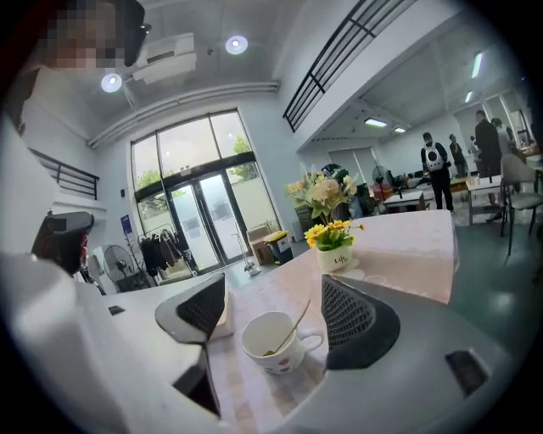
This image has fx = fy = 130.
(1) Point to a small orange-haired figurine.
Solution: can't see any small orange-haired figurine
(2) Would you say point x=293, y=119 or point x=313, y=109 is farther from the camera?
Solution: point x=293, y=119
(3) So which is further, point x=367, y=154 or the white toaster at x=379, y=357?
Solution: not in frame
